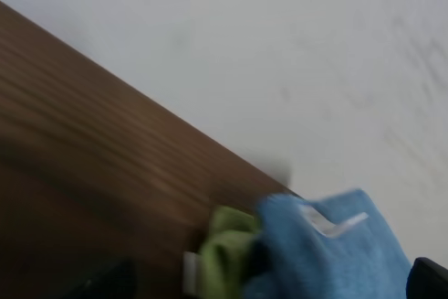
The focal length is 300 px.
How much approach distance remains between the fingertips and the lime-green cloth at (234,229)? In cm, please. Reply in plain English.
The remaining forward travel before the fingers are even with the lime-green cloth at (234,229) is 7.3 centimetres.
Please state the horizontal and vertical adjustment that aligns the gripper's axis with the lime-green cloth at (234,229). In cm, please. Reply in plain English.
To center the lime-green cloth at (234,229) on the tool axis, the gripper moves 2.1 centimetres left and 4.2 centimetres down.
